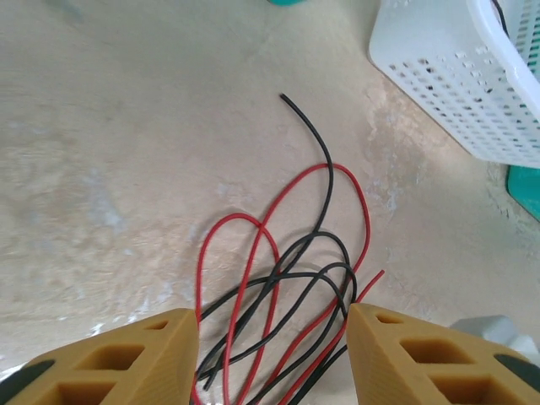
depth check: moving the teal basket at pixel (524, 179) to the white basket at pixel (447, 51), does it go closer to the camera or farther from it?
Closer.
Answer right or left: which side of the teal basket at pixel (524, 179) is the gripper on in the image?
Left.
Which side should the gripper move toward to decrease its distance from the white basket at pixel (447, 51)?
Right.
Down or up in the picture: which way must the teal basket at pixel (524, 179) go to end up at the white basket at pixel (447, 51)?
Up.
